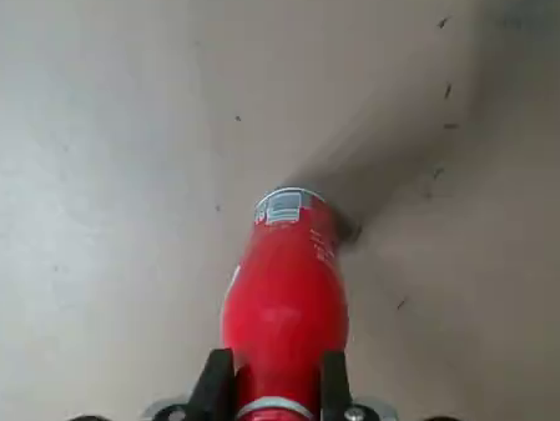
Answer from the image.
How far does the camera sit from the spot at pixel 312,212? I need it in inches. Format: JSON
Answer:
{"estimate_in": 9.9}
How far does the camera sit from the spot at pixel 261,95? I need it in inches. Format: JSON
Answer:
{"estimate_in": 10.6}
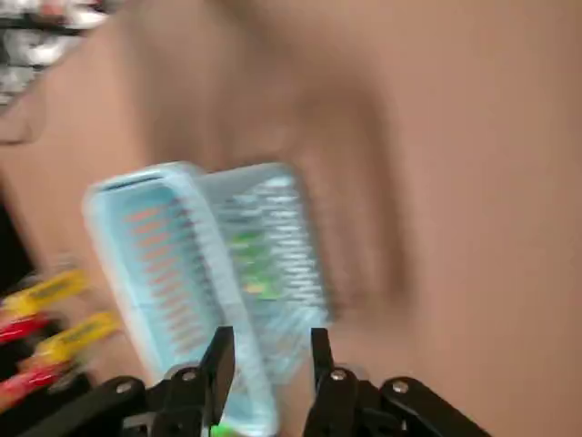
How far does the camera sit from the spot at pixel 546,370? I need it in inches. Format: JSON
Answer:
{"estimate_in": 14.3}
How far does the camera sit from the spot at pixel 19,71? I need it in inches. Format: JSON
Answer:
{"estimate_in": 32.2}
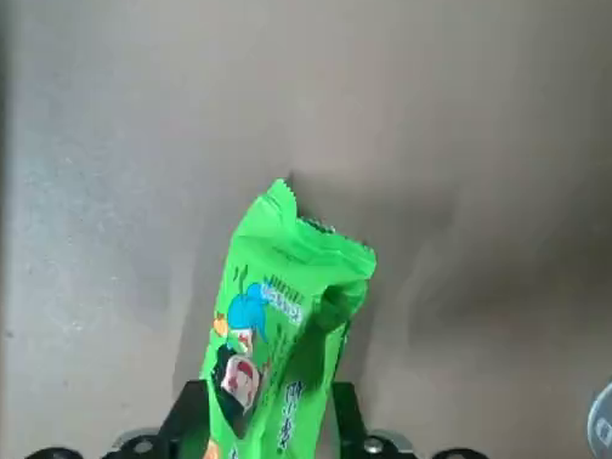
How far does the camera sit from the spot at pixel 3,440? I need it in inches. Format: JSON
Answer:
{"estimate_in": 8.4}
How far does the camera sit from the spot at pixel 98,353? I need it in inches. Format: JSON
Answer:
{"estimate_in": 7.9}
